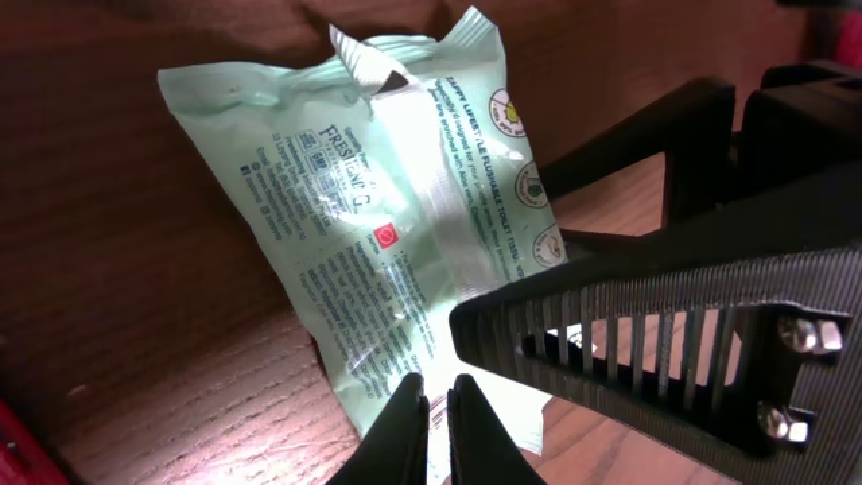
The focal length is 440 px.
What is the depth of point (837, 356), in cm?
6.9
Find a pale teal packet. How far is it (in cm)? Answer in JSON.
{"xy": [391, 201], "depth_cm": 10.4}
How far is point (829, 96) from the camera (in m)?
0.100
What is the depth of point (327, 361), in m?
0.111
